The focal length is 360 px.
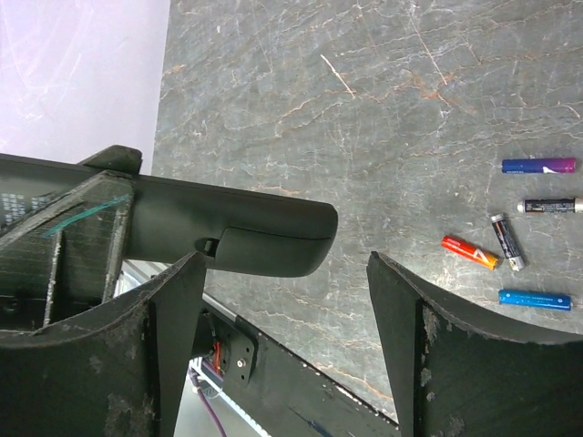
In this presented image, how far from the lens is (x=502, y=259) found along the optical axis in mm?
269

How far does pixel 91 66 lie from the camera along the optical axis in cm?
57.9

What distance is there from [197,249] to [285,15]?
1.141 ft

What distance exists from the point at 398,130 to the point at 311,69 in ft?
0.428

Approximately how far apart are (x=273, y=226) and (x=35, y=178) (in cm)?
11.1

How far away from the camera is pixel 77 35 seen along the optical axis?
555mm

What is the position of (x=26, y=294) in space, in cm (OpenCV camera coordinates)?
(-11.7, 3.4, 15.7)

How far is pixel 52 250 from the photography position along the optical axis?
0.154 metres

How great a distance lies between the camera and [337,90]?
367 millimetres

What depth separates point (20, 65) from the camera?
0.517 m

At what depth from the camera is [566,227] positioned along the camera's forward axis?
24.3 cm

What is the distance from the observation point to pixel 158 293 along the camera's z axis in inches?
3.98

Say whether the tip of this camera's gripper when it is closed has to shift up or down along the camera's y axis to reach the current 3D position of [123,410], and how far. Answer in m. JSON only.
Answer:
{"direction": "down", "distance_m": 0.024}

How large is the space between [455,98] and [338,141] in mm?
117

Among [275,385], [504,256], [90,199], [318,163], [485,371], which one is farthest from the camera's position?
[275,385]

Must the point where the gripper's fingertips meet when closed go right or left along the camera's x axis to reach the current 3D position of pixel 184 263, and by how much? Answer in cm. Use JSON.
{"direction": "left", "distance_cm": 3.6}

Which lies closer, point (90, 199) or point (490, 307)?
point (90, 199)

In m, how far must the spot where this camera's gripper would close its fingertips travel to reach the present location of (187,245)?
0.058

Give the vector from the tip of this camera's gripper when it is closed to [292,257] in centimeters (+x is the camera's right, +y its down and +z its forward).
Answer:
(0.4, 0.2, 4.1)

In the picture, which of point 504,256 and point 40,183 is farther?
point 504,256

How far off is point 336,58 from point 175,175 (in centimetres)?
33.3

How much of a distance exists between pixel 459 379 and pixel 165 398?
0.264ft

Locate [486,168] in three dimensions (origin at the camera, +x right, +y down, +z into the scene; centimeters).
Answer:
(15.4, -3.9, 27.6)

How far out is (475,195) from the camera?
281 millimetres

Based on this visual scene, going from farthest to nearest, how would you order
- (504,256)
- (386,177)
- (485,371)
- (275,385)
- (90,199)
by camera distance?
(275,385) → (386,177) → (504,256) → (90,199) → (485,371)

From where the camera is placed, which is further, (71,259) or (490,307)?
(490,307)

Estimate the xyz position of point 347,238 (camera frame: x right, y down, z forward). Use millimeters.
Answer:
(58, 20, 362)
